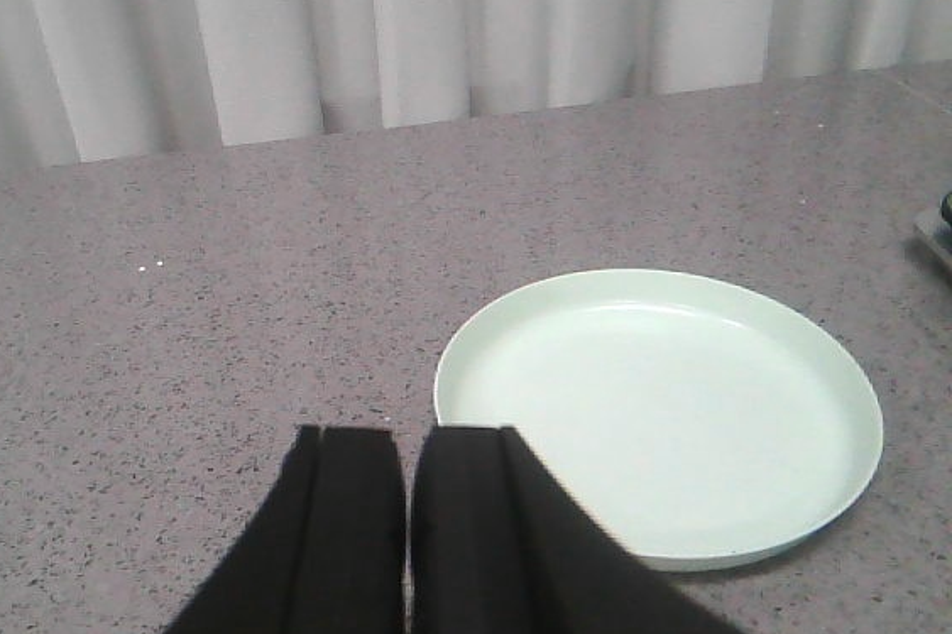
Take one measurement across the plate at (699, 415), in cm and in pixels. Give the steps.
Real size ≈ 18.2 cm
Opposite edges: (510, 293), (836, 516)
Size in the image = sqrt((836 - 510)^2 + (516 - 293)^2) = 395 px
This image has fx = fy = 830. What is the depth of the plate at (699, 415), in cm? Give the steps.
Distance from the camera = focal length * real size / size in the image = 830 * 18.2 / 395 = 38.2 cm
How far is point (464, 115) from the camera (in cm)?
70.9
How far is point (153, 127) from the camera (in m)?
0.690
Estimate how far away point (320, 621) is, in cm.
7.7
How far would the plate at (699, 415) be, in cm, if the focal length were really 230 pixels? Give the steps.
Distance from the camera = focal length * real size / size in the image = 230 * 18.2 / 395 = 10.6 cm
